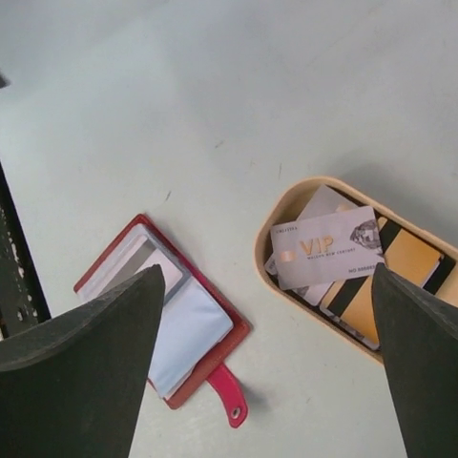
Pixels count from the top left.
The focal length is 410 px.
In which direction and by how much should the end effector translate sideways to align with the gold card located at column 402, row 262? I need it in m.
0.10 metres right
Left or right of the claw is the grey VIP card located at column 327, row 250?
Right
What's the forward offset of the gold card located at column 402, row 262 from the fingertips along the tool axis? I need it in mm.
98 millimetres
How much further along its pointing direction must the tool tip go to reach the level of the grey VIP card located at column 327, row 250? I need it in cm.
11 centimetres
